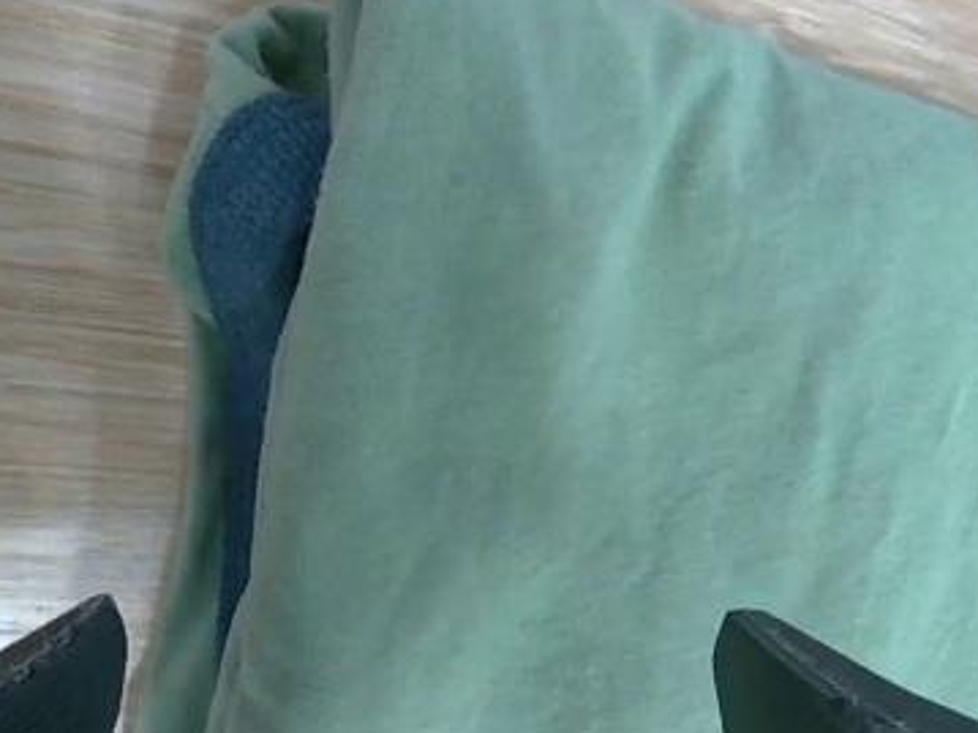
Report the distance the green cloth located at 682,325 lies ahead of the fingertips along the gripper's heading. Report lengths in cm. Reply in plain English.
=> The remaining forward travel before the fingers are even with the green cloth located at 682,325 is 5.4 centimetres.
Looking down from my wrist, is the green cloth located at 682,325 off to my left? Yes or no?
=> No.
